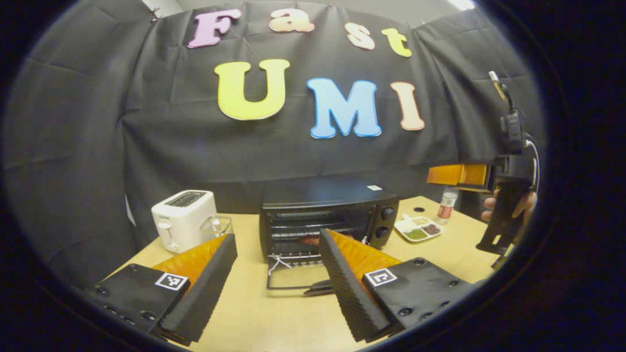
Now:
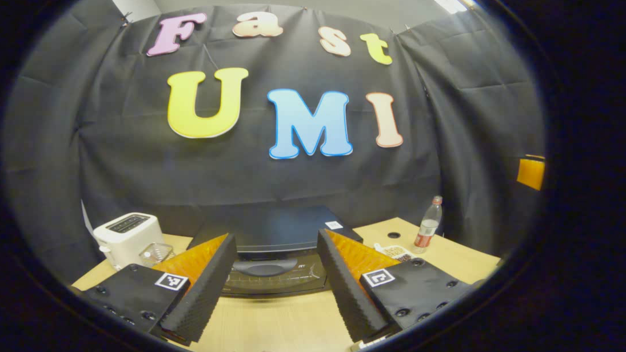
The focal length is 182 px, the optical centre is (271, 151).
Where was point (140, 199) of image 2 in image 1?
[192, 178]
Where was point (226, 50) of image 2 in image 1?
[265, 43]
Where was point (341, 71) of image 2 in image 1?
[367, 63]
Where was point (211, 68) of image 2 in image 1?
[254, 59]
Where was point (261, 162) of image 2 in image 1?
[304, 141]
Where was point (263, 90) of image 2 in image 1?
[302, 79]
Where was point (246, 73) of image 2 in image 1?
[287, 64]
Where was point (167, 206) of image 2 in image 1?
[219, 183]
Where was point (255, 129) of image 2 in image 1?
[297, 112]
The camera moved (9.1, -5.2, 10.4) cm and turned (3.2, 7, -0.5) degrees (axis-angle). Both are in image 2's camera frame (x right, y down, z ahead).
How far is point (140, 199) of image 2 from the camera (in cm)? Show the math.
In image 1: (192, 178)
Lens distortion: too large to triangulate
Estimated depth ≈ 60.2 cm
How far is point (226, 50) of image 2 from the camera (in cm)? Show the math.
In image 1: (265, 43)
Lens distortion: too large to triangulate
Estimated depth ≈ 73.1 cm
